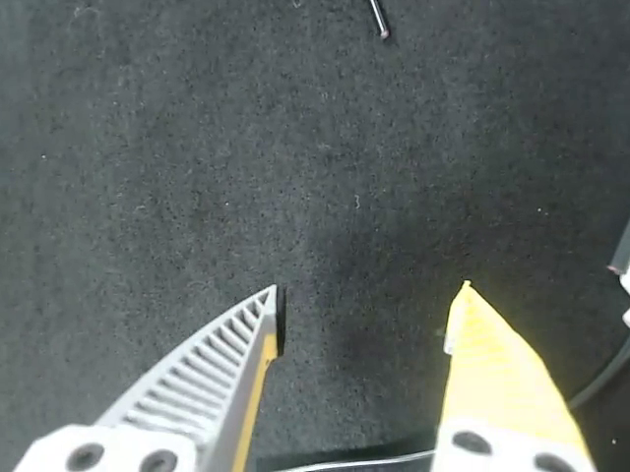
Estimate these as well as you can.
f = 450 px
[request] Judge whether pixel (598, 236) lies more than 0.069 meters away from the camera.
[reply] Yes
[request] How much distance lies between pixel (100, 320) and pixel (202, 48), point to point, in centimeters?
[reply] roughly 10.7 centimeters
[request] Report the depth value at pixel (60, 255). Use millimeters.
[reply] Roughly 169 millimeters.
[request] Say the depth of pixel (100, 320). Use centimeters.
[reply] Pixel (100, 320) sits about 16.5 centimeters away.
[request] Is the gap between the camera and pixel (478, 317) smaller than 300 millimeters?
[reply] Yes
